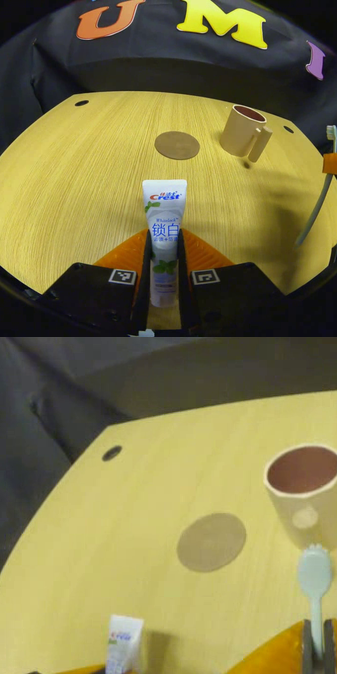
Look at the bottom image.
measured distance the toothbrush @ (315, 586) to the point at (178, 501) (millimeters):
351
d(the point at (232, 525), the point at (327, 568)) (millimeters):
255
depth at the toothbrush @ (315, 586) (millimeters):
127
